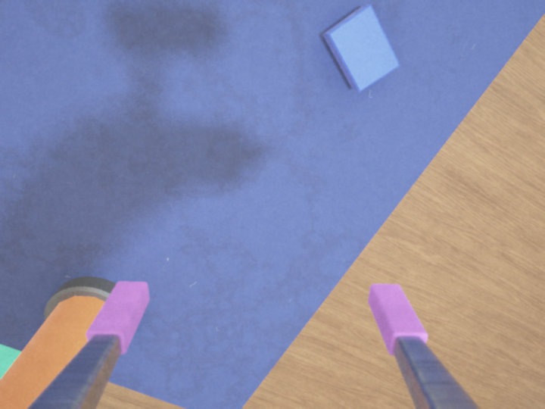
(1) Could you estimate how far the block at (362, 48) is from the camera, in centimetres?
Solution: Approximately 27.5 centimetres.
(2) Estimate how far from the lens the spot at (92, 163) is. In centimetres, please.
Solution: Approximately 33.1 centimetres.
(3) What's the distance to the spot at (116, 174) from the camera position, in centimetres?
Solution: Approximately 33.6 centimetres.
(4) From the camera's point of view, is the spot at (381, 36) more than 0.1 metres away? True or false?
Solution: True.
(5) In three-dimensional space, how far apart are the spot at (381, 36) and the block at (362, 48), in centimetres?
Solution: Approximately 1.6 centimetres.
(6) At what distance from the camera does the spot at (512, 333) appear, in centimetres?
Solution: Approximately 123.3 centimetres.
